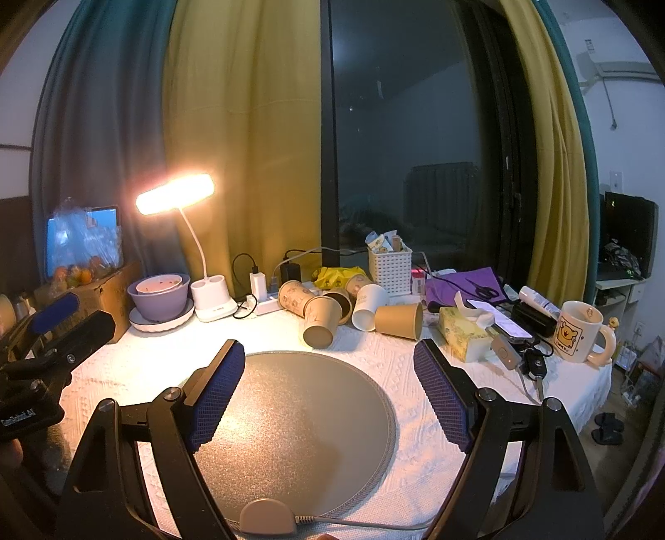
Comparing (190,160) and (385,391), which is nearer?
(385,391)

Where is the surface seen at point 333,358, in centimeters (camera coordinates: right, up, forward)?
(0.9, -14.2, 40.0)

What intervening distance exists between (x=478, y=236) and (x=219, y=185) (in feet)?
3.708

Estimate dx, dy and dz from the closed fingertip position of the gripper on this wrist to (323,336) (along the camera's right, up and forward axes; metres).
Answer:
(-0.009, -0.073, 0.294)

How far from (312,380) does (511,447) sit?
29.2cm

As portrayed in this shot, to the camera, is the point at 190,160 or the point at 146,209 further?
the point at 190,160

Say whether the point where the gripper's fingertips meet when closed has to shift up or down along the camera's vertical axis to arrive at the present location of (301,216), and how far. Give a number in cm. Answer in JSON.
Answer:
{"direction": "up", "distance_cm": 17.0}

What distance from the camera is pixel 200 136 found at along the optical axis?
45.8 cm

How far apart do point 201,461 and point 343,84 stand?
95.0cm

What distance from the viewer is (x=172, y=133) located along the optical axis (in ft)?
1.422

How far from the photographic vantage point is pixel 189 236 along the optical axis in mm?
539

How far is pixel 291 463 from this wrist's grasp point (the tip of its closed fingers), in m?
0.190

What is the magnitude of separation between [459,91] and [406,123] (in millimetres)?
433

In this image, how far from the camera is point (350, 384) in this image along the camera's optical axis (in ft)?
1.113

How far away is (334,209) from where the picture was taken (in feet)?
2.274

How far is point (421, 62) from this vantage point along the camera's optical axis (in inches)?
29.11

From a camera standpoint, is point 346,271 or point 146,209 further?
point 346,271

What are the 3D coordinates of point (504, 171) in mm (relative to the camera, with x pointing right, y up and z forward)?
(753, 429, 842)

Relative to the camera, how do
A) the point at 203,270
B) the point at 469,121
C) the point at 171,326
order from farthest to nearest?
the point at 469,121 > the point at 203,270 > the point at 171,326

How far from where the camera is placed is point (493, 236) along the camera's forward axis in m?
0.994

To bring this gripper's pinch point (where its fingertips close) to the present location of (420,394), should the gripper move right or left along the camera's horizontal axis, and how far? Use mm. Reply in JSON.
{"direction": "right", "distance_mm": 125}

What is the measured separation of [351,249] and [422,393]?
500 millimetres

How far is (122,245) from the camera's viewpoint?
505 millimetres

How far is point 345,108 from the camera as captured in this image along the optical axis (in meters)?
0.686

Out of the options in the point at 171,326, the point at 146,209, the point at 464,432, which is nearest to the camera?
the point at 464,432

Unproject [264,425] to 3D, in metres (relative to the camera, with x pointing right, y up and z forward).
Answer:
(-0.077, -0.187, 0.264)

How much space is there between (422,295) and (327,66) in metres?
0.652
